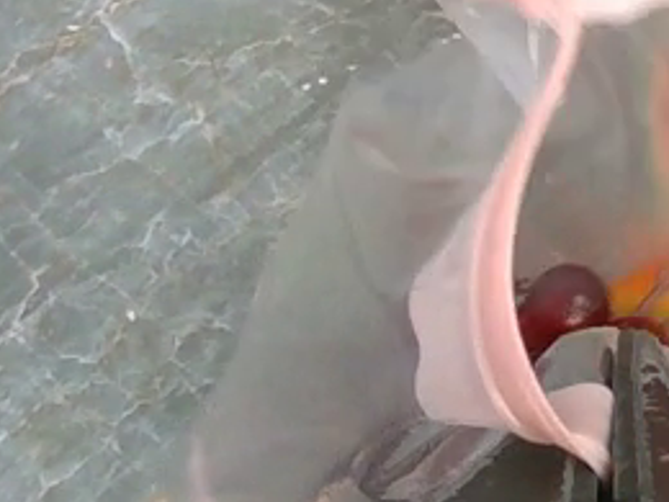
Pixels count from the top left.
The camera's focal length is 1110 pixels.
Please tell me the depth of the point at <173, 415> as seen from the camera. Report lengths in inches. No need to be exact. 18in
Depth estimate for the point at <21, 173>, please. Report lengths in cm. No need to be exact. 48cm
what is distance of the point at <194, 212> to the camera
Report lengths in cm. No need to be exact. 47cm
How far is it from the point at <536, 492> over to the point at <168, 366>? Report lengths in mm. 372mm
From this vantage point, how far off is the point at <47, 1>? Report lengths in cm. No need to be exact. 50cm
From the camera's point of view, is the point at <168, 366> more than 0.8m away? no
